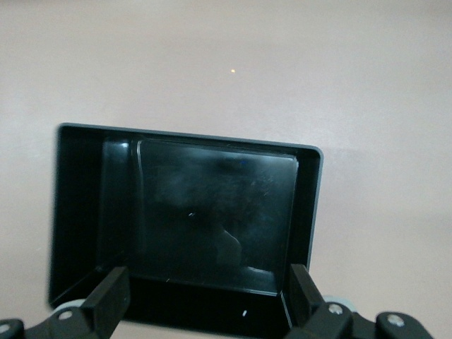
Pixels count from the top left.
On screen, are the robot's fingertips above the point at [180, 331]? yes
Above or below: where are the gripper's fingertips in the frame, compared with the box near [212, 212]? below
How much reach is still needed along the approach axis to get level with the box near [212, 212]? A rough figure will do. approx. 10 inches
